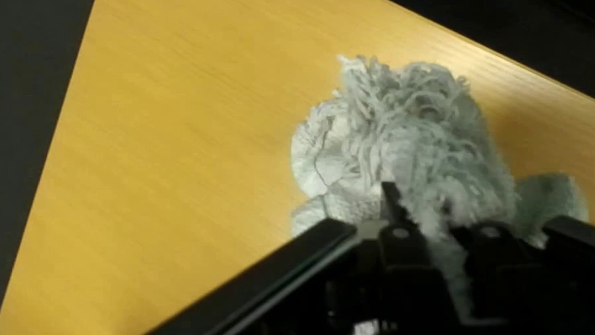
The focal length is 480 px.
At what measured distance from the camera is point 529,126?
0.391 m

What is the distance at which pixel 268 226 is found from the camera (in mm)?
506

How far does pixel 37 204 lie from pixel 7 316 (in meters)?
0.178

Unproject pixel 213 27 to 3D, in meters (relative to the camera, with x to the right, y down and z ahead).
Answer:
(-0.084, -0.141, 0.496)

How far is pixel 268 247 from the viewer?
0.509m

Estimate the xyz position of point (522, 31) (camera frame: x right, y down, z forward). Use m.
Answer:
(0.500, -0.302, 1.031)

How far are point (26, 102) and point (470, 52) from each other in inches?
58.42

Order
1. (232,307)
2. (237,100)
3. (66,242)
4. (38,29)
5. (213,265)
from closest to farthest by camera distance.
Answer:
(232,307) → (237,100) → (213,265) → (66,242) → (38,29)

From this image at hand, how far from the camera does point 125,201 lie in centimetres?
57.6

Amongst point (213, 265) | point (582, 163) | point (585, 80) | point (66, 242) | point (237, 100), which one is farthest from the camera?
point (585, 80)

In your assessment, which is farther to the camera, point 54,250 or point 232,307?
point 54,250

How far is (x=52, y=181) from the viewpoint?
2.024 feet

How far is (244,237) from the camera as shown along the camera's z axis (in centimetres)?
52.0

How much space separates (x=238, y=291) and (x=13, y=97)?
1.688m

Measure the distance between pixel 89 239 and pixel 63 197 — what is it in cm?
6.0

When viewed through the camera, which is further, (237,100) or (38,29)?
(38,29)

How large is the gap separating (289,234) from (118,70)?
26.4 cm

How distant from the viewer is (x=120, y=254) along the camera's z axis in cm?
59.1

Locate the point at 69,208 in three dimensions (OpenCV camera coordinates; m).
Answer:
(-0.275, 0.050, 0.613)

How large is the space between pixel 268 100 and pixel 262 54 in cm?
4.5

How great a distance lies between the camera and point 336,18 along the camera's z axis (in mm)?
443

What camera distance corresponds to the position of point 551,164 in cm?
38.9
